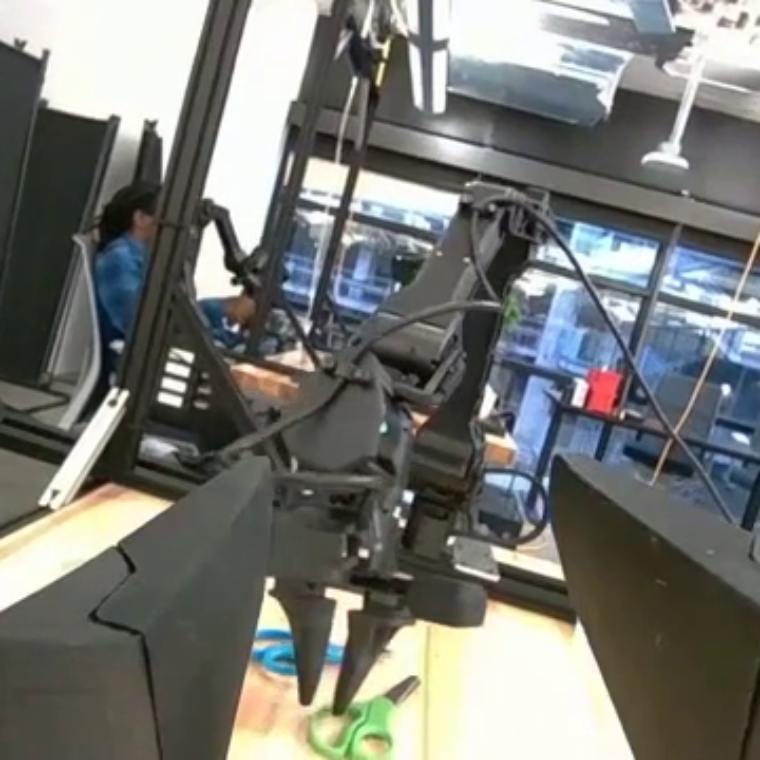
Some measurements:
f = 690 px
Straight-line range from the fingertips to the green scissors: 42 cm.
